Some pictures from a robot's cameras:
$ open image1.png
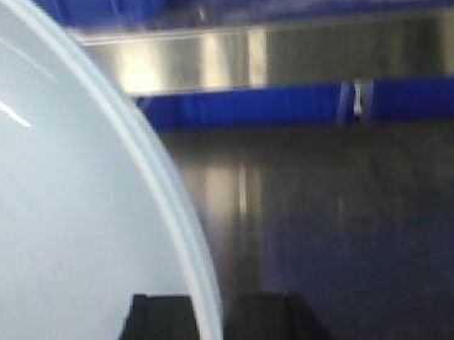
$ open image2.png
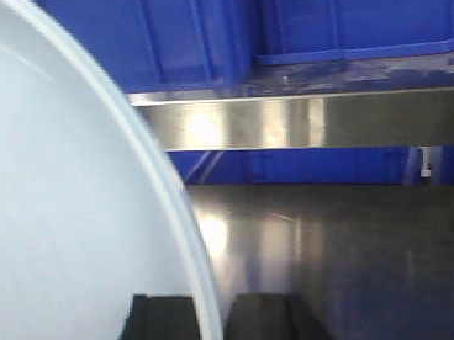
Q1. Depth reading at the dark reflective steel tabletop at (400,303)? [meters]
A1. 0.489

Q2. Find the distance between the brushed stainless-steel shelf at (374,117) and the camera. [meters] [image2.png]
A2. 0.614

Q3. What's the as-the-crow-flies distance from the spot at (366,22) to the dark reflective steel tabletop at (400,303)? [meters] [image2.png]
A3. 0.355

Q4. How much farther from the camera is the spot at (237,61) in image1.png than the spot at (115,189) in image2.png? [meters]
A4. 0.410

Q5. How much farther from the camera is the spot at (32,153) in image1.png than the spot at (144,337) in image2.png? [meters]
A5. 0.028

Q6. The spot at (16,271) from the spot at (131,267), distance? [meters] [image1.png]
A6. 0.030

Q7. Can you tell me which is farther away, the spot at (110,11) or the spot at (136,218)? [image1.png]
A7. spot at (110,11)

